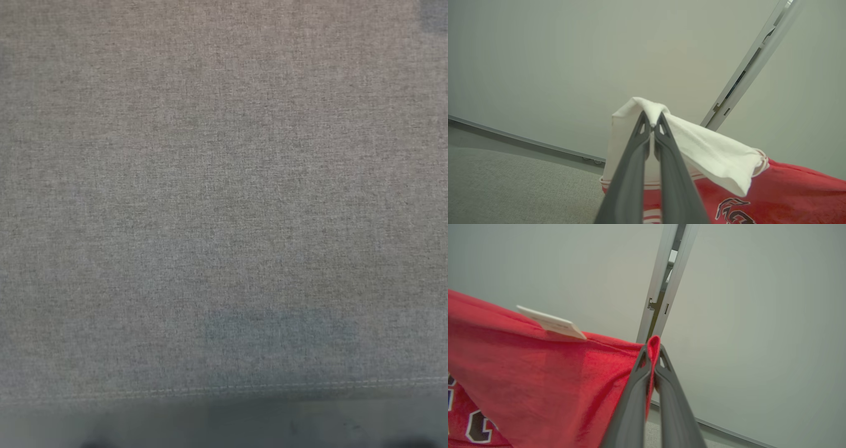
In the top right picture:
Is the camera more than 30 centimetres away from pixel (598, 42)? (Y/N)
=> Y
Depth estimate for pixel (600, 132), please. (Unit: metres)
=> 0.608
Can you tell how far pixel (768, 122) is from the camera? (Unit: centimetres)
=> 60.6
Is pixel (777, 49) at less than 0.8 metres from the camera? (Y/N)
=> Y
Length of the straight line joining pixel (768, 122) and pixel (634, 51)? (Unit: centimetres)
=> 59.9
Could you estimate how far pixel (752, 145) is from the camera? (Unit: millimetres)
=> 651
